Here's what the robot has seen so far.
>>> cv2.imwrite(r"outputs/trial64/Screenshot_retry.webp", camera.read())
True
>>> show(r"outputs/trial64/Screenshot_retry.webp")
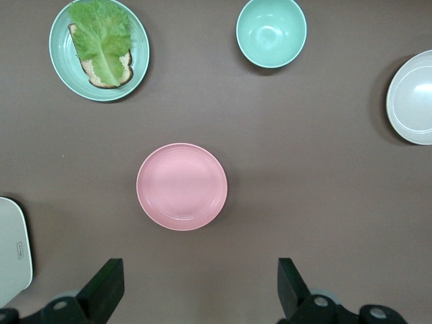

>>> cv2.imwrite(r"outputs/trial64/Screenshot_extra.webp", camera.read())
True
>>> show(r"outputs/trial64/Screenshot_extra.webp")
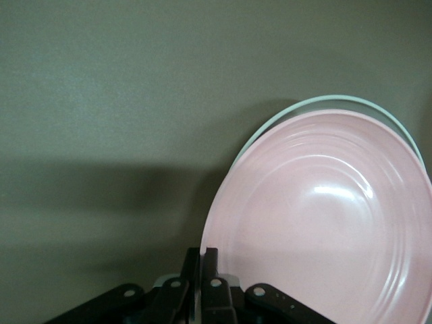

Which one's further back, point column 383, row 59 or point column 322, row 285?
point column 383, row 59
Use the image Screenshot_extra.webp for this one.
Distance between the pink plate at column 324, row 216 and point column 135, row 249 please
13.3 centimeters
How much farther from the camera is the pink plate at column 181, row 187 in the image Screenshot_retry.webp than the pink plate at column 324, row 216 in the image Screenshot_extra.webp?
40.7 centimeters
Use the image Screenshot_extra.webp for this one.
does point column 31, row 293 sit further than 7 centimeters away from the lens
yes
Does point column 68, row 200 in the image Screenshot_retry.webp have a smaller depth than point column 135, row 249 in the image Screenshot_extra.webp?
no
